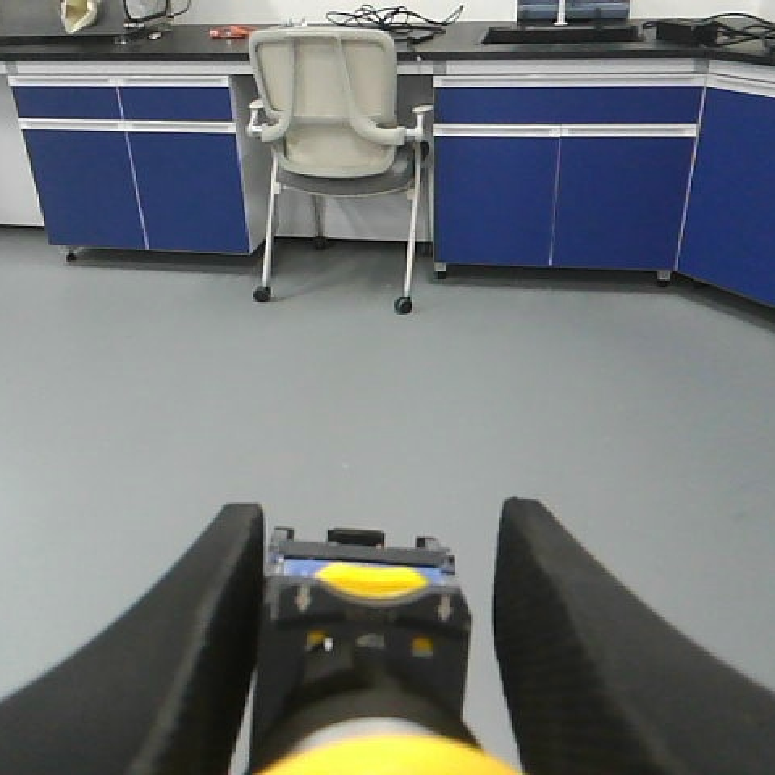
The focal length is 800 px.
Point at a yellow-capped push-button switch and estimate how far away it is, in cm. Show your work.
Pixel: (375, 582)
Edge pixels: (315, 577), (426, 585)
Span in pixels = √((426 − 315)² + (585 − 577)²) = 111 px
Physical span ≈ 1.6 cm
Distance from the camera = focal length × physical span ÷ span in pixels = 800 × 1.6 ÷ 111 = 11.5 cm
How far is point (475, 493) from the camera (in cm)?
176.8
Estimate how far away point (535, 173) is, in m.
2.573
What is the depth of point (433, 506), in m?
1.734
